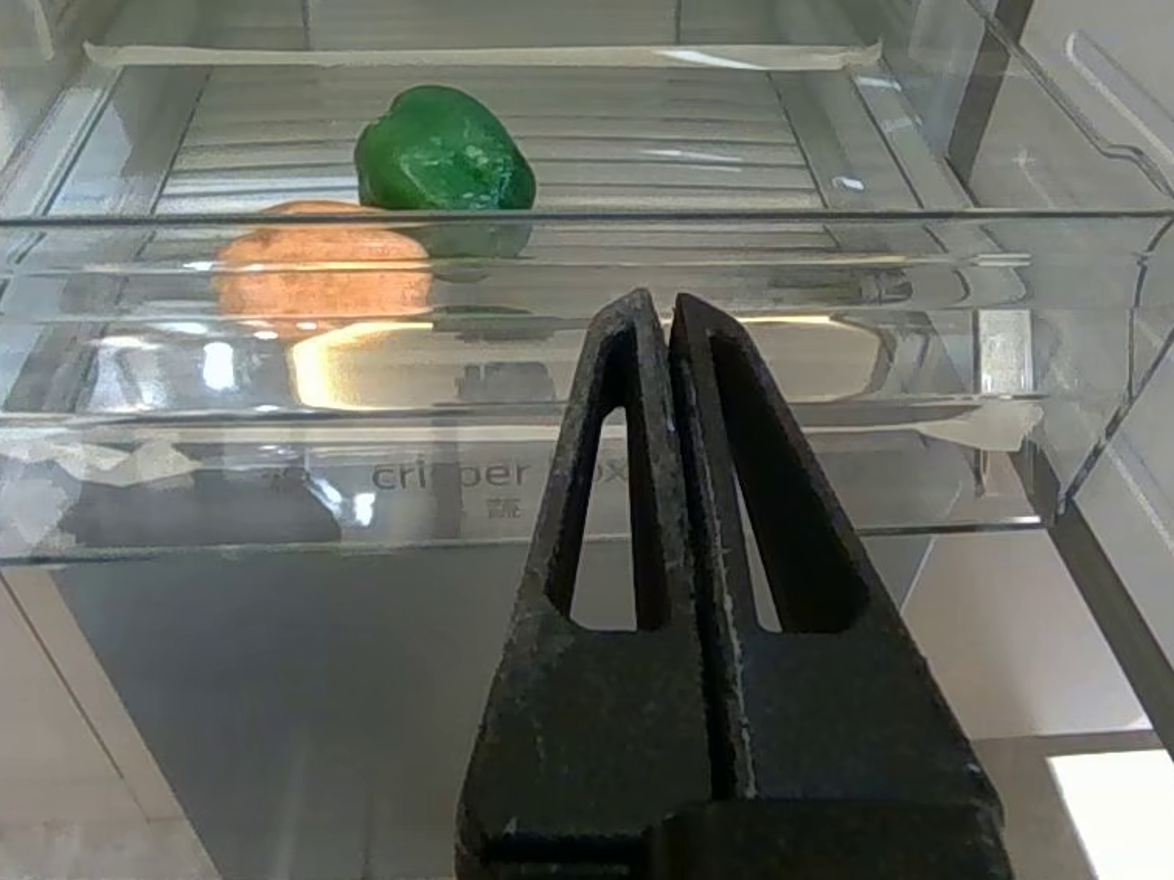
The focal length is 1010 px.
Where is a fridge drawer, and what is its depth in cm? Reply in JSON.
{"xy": [83, 381], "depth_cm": 32.2}
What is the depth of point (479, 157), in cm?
46.5
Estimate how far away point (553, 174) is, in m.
0.60
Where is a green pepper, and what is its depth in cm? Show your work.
Location: (441, 163)
Edge pixels: (356, 148), (517, 148)
Apparent size = 517 - 356 = 161 px
Real size ≈ 7.5 cm
Distance = focal length · real size / apparent size = 1010 · 7.5 / 161 = 47.0 cm
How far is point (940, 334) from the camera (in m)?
0.34
